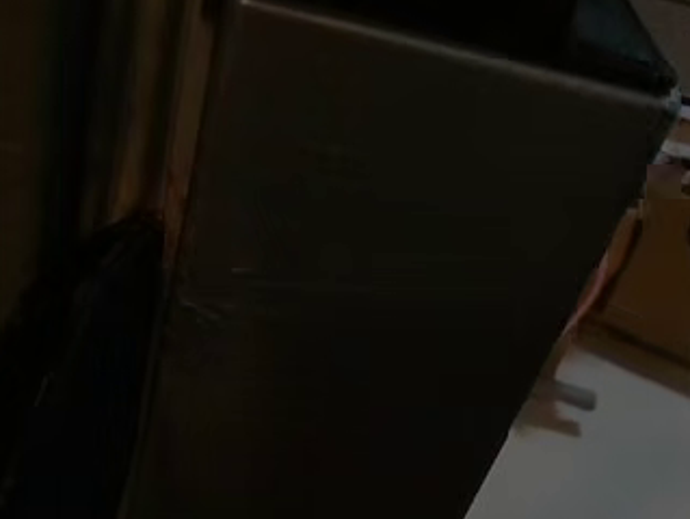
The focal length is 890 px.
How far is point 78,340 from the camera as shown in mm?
83

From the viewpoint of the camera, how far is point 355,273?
0.104 meters

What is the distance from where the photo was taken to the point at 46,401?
78mm

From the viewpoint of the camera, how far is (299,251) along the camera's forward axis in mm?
102

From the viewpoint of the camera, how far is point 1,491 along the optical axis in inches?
2.83

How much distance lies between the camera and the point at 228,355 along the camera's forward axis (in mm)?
115

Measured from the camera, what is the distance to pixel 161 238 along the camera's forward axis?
0.104 meters

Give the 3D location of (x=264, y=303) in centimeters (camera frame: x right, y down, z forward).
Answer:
(-1.0, 0.5, 10.8)

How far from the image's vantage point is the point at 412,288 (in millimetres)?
106

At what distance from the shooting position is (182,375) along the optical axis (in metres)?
0.117
